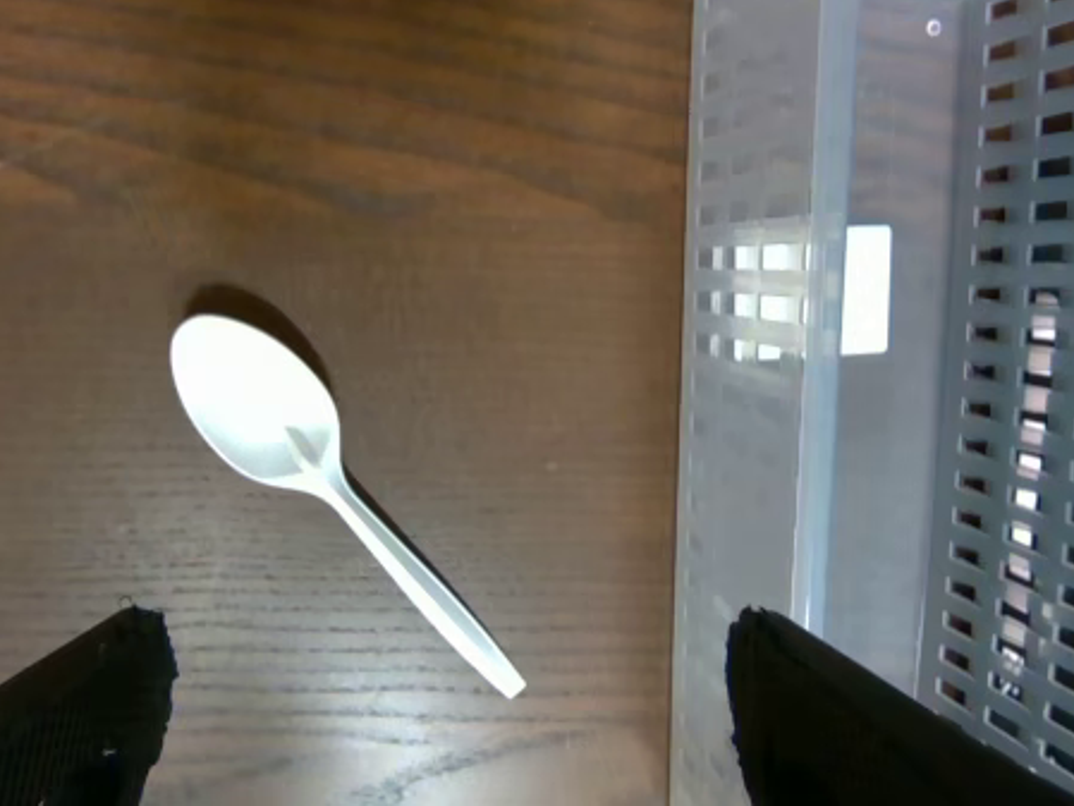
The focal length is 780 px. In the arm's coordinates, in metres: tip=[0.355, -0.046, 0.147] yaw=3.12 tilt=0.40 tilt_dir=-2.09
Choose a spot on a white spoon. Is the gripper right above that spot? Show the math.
White spoon: pixel (271, 419)
Where the gripper would land: (339, 433)
Gap right in the picture ≈ -0.021 m
Gap up in the picture ≈ 0.005 m
Picture right, in the arm's axes = (cos(yaw), sin(yaw)) = (cos(3.12), sin(3.12)) = (-1.000, 0.022)
Picture up, in the arm's axes = (-sin(yaw), cos(yaw)) = (-0.022, -1.000)
Move = gap right × picture right + gap up × picture up = -0.021 × (-1.000, 0.022) + 0.005 × (-0.022, -1.000) = (0.021, -0.005) m
Target = tip + move = (0.355, -0.046) + (0.021, -0.005) = (0.376, -0.051) m
Distance to move = √(0.021² + (-0.005)²) = 0.022 m
Lined up (within 0.02 m)? 0.022 ≥ 0.02, so no
